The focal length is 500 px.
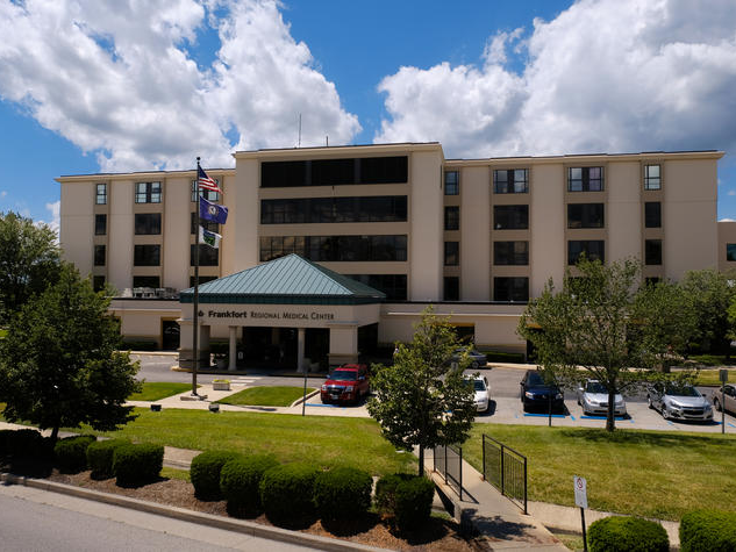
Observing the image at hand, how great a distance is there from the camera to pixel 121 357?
14560 millimetres

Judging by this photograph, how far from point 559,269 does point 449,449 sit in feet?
118

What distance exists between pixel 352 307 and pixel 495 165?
22779mm

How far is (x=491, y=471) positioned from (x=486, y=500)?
2.14m

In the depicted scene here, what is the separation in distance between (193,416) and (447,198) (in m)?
34.2

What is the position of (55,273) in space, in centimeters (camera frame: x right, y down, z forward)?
(-3302, -25, 5221)

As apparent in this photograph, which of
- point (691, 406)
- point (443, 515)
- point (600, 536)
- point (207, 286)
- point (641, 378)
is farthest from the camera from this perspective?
point (207, 286)

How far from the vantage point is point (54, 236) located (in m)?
55.2

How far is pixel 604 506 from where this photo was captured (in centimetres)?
1172

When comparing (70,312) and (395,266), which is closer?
(70,312)

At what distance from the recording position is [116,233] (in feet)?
175

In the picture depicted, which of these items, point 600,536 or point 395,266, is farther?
point 395,266

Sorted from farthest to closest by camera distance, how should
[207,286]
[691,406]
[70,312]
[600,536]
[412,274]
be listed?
[412,274]
[207,286]
[691,406]
[70,312]
[600,536]

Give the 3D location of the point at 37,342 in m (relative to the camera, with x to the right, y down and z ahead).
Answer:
(-9.04, 1.81, 13.53)

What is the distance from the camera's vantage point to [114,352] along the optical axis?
15.3m

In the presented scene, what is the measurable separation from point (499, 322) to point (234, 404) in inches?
958

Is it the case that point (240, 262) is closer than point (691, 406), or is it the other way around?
point (691, 406)

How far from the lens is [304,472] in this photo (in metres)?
10.5

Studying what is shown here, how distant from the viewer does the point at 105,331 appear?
1451cm

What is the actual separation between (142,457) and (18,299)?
51270mm

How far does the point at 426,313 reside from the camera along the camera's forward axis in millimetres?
11548

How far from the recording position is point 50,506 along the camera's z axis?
11363 millimetres

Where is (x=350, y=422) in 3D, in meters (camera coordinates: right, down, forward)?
(-0.71, 5.85, 20.04)
